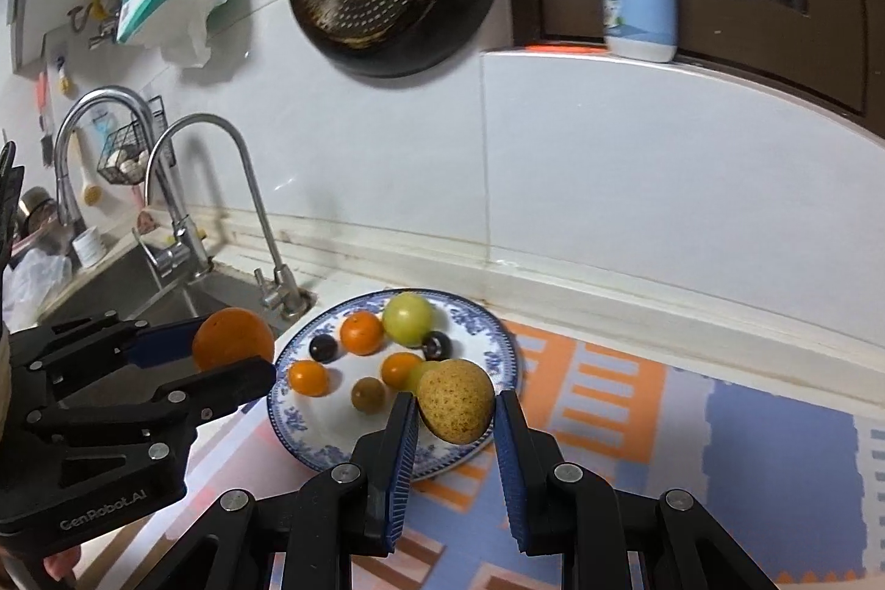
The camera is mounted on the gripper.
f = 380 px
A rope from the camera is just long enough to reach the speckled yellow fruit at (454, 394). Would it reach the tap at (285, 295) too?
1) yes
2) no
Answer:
2
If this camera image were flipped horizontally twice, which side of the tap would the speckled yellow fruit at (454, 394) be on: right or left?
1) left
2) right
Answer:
2
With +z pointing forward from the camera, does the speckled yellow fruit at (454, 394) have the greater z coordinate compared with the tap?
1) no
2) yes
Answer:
1
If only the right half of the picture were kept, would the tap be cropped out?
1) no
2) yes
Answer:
2
